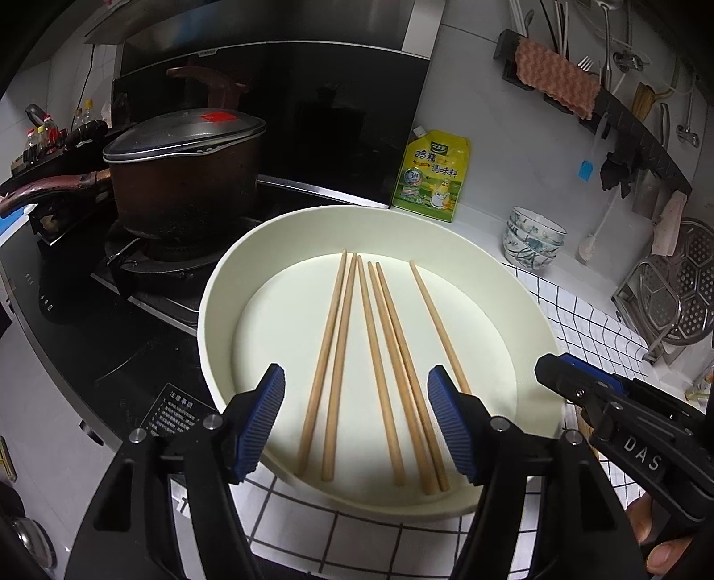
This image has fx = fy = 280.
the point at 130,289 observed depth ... 222mm
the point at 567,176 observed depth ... 403mm
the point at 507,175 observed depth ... 453mm
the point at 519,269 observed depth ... 404mm
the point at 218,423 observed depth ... 72mm
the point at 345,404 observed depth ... 185mm
